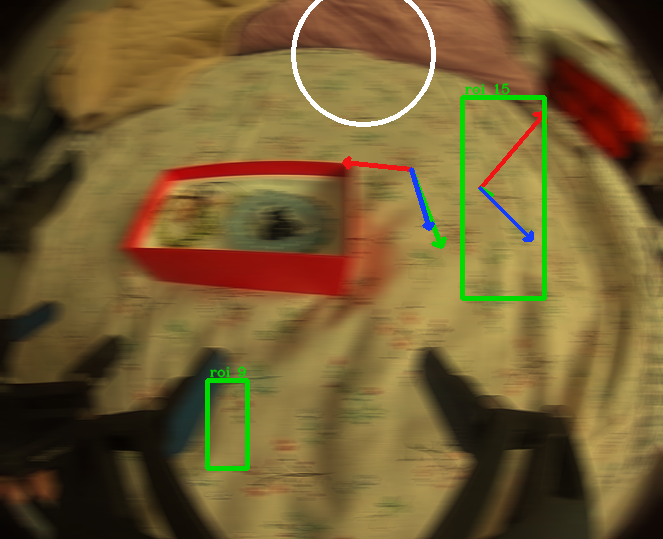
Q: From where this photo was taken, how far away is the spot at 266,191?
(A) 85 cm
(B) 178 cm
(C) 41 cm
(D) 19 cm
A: D
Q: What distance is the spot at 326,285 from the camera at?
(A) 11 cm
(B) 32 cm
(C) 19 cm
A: C
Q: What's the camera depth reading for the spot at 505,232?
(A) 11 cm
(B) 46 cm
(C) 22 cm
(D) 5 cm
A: C
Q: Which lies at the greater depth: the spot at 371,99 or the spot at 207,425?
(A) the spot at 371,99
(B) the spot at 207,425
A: A
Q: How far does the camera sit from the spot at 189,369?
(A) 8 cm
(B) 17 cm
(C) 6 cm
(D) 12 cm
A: B
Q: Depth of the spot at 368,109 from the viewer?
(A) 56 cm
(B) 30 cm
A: B
